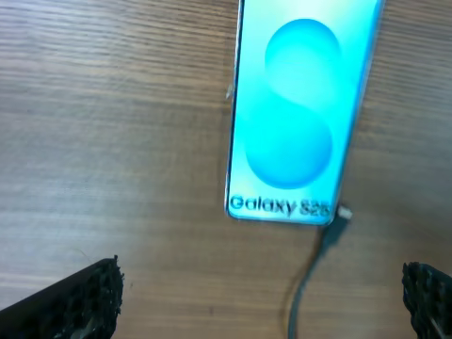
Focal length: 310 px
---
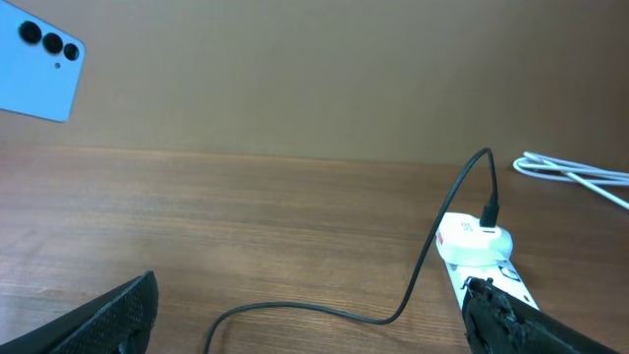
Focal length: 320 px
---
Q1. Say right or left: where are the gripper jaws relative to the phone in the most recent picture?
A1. right

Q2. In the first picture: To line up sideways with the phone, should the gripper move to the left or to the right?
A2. right

